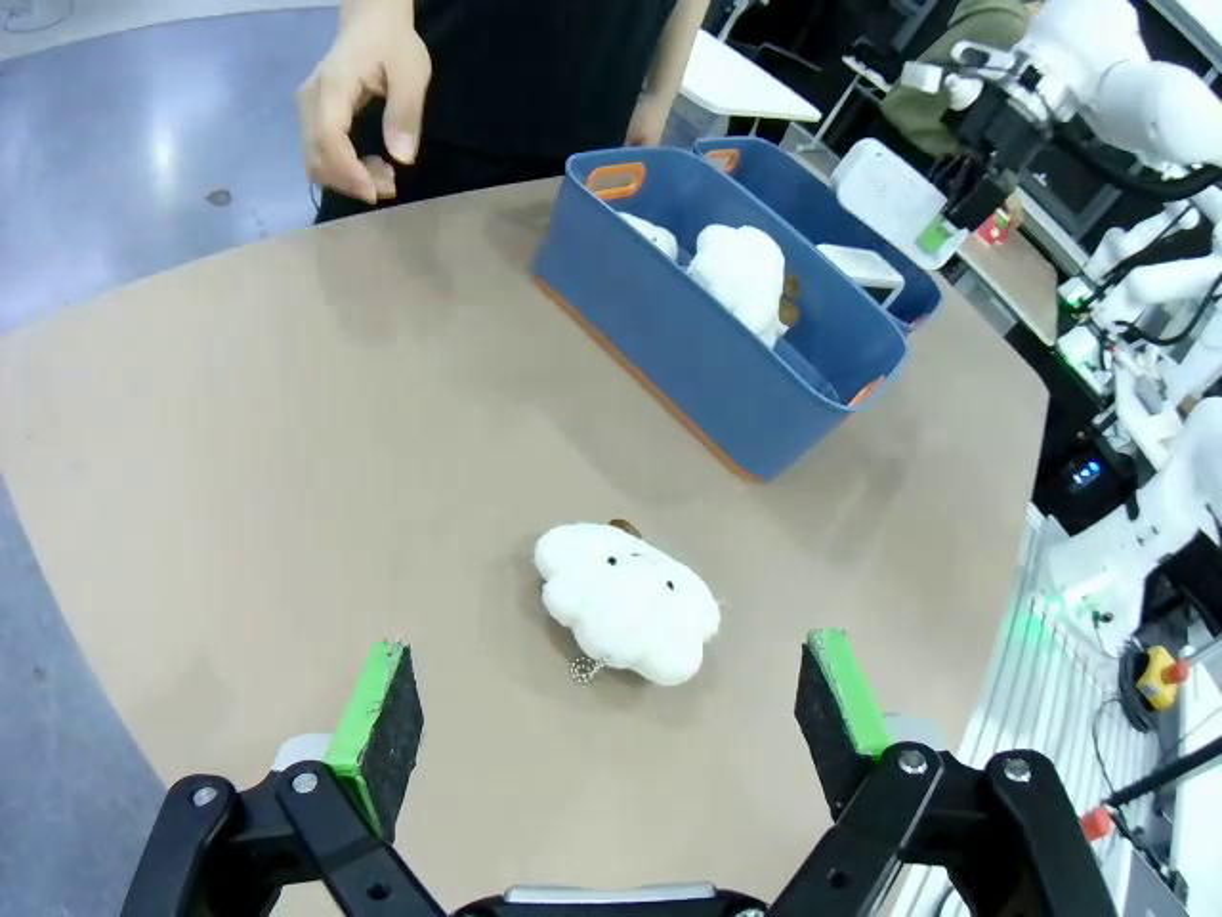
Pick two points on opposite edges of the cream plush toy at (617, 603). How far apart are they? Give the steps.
Actual span ≈ 9.2 cm
Endpoints: (543, 603), (718, 603)
Apparent span = 718 - 543 = 175 px
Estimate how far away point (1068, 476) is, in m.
1.84
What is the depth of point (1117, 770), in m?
0.72
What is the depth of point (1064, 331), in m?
1.72
